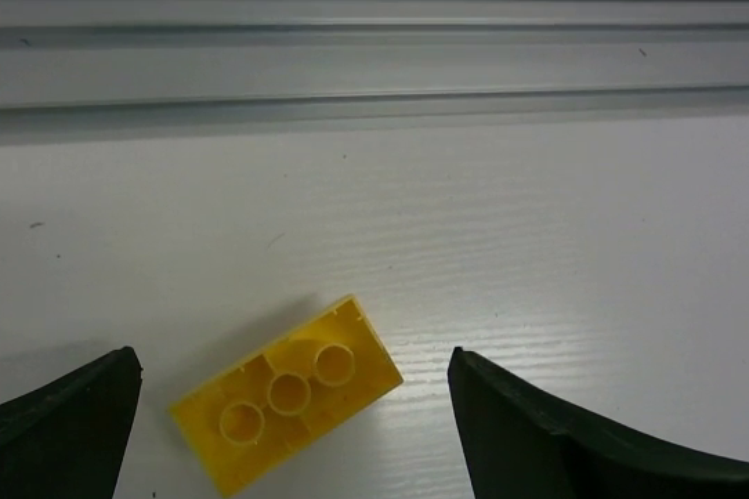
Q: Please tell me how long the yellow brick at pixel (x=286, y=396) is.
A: It measures roughly 6.2 centimetres.
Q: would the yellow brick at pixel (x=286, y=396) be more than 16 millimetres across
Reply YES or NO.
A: YES
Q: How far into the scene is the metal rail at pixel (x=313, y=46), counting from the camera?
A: Looks like 19.1 centimetres.
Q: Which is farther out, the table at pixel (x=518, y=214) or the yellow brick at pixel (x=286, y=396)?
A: The table is the more distant one.
